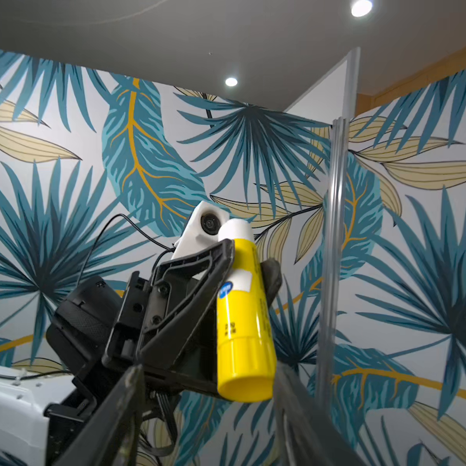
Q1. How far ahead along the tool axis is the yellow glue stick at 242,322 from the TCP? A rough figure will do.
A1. 0.02 m

